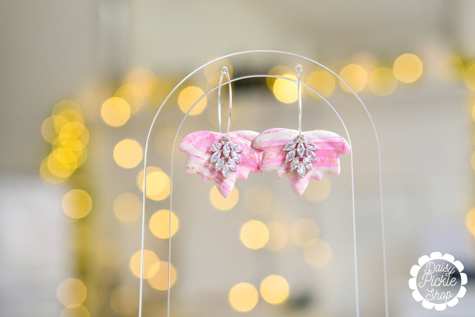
If you measured the pink clay earring at pixel (222,151) with a tape, what would you get along its longest side?
Answer:
0.055 m.
What's the pink clay earring at pixel (222,151)'s width?
Answer:
0.035 m.
How broad is the lotus-shaped clay earring at pixel (300,151)?
Answer:
0.040 m.
I'd like the distance from the camera to the lotus-shaped clay earring at pixel (300,151).
Answer:
0.217 m.
How far away does the pink clay earring at pixel (222,151) sit from the point where this was shot?
Answer:
0.220 m.
